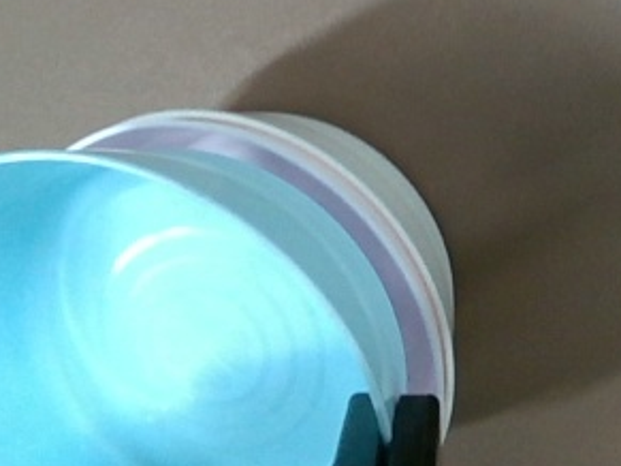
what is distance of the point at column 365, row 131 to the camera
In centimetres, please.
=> 21.9 centimetres.
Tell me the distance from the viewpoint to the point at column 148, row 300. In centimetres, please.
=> 20.8 centimetres.
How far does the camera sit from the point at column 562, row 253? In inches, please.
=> 8.2 inches.
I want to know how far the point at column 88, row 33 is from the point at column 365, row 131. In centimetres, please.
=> 8.5 centimetres.
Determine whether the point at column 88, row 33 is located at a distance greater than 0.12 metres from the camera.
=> Yes.
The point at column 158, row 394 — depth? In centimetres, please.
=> 21.5 centimetres.
